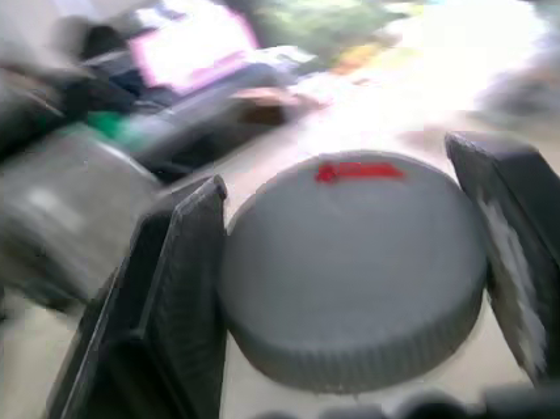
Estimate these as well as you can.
Operator: What width must the gripper clear to close on the lid?
Robot: 4.2 cm
Operator: Say the depth of the lid.
Robot: 8.2 cm
